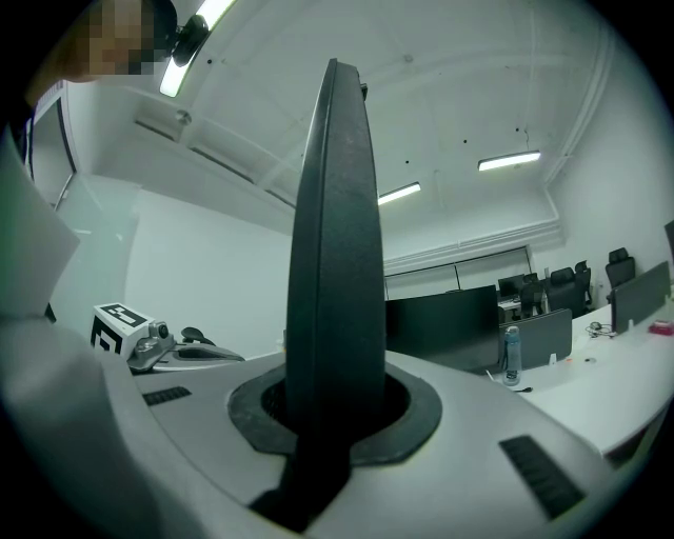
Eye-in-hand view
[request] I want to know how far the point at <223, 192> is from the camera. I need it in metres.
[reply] It's roughly 1.971 metres from the lens.
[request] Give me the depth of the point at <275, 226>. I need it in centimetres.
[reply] 274.1 centimetres.
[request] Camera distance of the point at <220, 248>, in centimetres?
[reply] The point at <220, 248> sits about 181.5 centimetres away.
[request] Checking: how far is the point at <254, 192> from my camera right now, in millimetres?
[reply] About 2433 millimetres.
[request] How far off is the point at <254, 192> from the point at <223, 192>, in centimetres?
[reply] About 56.2 centimetres, straight-line.
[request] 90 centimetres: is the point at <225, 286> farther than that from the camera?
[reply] yes
